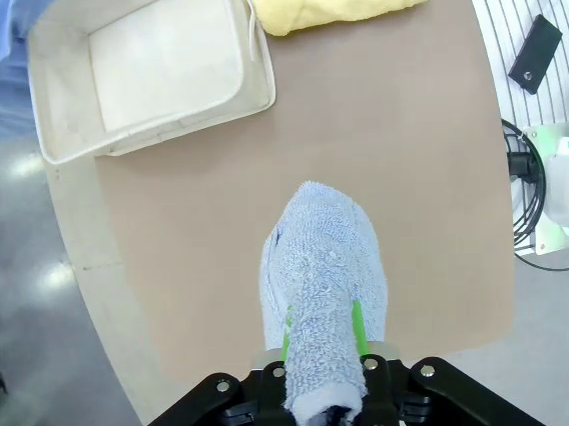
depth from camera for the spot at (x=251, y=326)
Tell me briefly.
The spot at (x=251, y=326) sits 21.2in from the camera.

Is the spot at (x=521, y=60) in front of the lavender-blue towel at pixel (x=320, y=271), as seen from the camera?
No

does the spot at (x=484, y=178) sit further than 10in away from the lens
Yes

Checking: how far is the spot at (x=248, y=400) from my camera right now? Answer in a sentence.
The z-distance from the camera to the spot at (x=248, y=400) is 3.8in.

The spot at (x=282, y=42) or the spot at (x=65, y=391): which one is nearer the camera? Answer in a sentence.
Looking at the spot at (x=282, y=42) and the spot at (x=65, y=391), what sits nearer the lens is the spot at (x=282, y=42).

